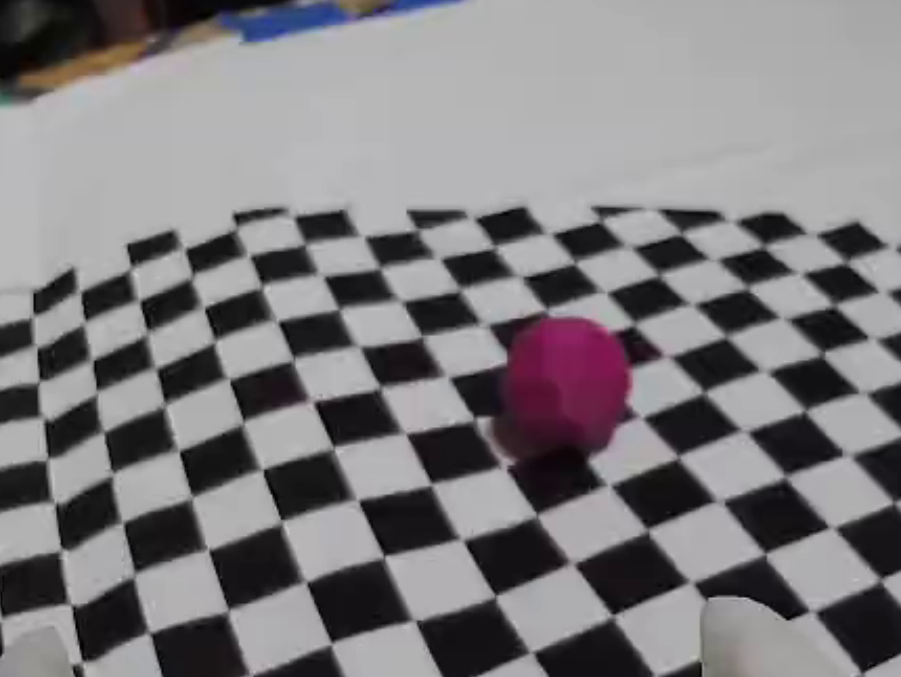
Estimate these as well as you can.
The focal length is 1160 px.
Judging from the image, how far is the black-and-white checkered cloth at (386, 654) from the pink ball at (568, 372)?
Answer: 8.3cm
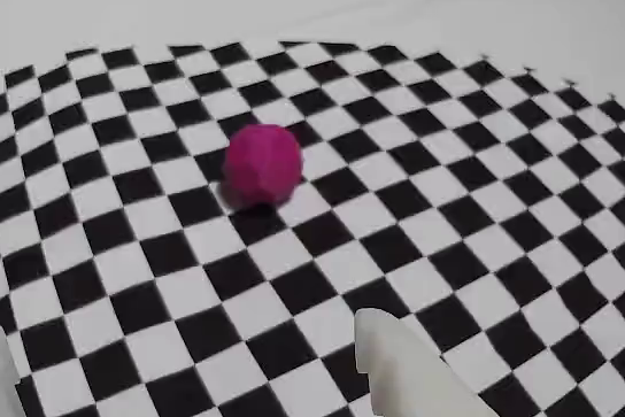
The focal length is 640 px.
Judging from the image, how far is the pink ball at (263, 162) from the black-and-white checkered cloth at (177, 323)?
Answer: 7.2cm
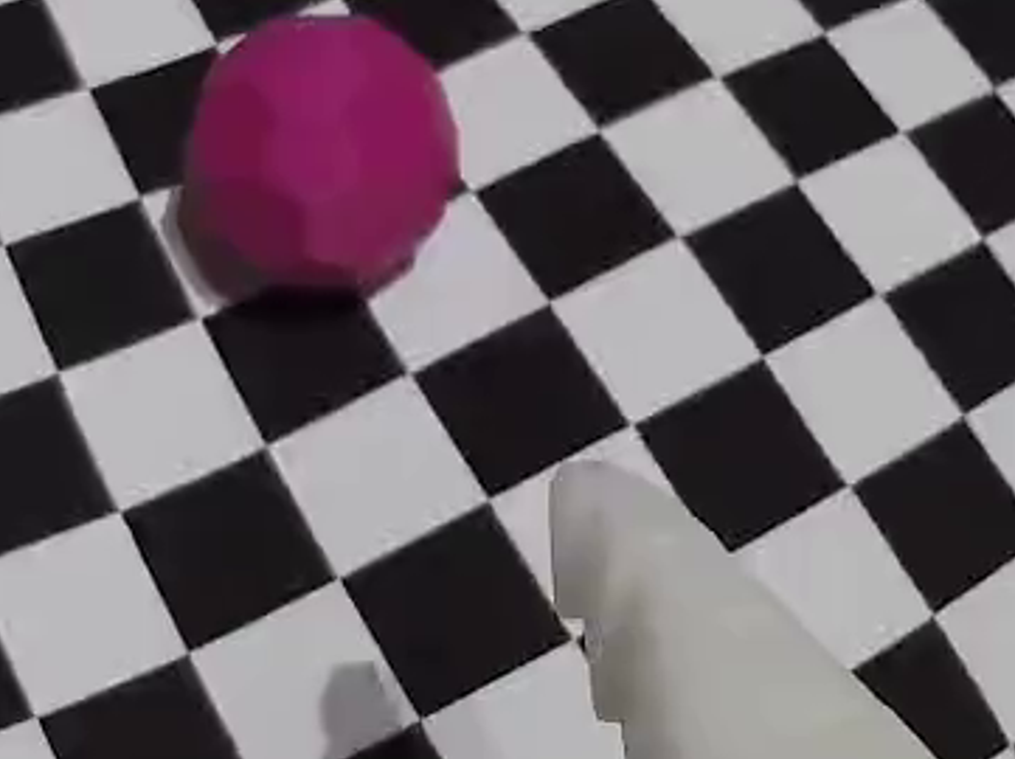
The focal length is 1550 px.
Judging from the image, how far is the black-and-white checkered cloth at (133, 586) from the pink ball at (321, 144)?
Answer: 5.7cm
